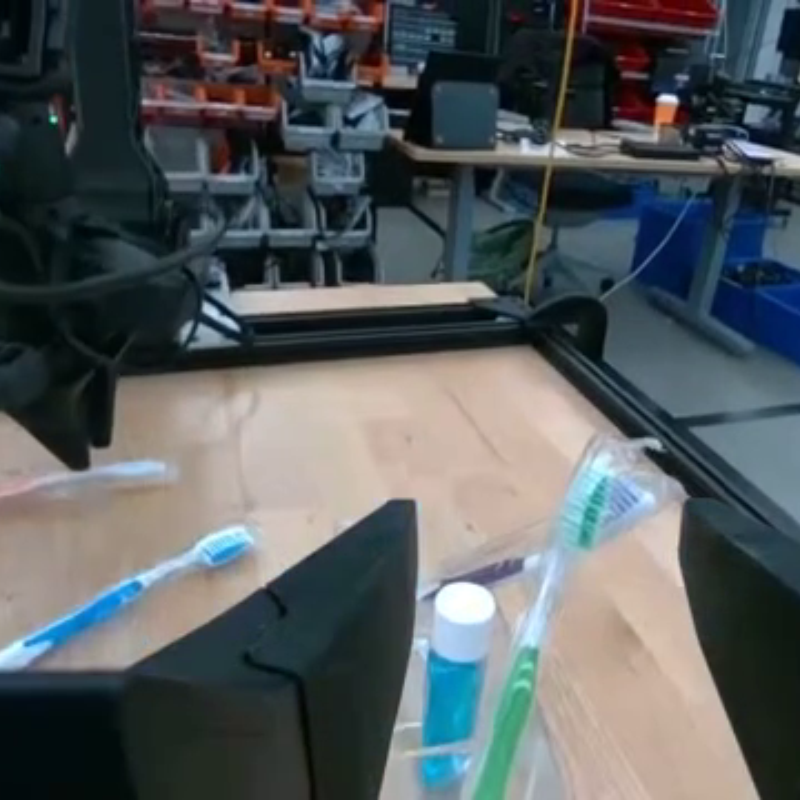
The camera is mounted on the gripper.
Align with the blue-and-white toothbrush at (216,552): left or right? left
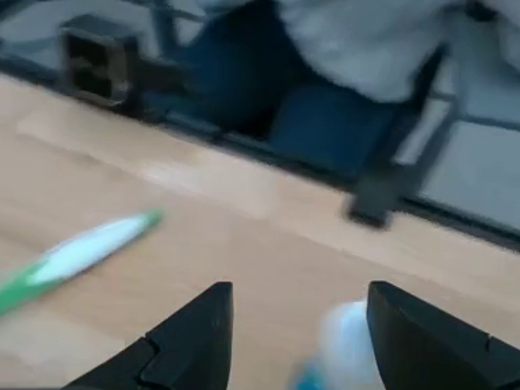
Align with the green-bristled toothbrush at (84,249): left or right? left
